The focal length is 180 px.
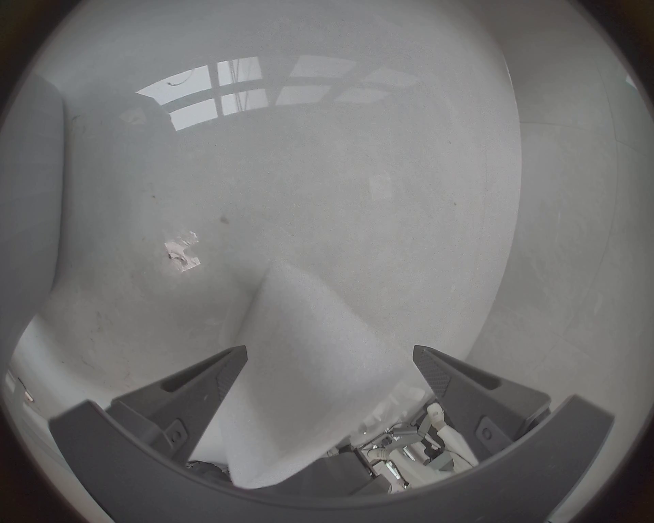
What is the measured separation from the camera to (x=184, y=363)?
0.370ft
